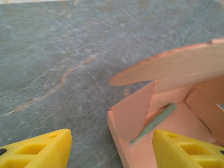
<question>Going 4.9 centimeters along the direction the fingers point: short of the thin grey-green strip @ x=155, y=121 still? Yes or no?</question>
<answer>yes</answer>
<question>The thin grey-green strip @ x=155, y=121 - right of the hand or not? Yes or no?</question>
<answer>yes</answer>
